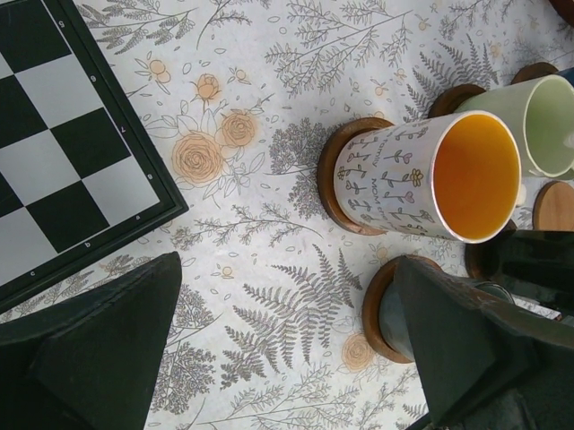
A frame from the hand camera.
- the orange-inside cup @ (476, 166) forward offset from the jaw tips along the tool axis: 0.135 meters
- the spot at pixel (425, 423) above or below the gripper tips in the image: below
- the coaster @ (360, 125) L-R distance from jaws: right by 0.061 meters
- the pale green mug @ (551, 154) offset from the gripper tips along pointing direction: 0.195 meters
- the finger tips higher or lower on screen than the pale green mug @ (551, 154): lower
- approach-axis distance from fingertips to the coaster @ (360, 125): 0.206 meters
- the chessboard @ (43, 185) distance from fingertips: 0.183 meters
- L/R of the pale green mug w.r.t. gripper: right
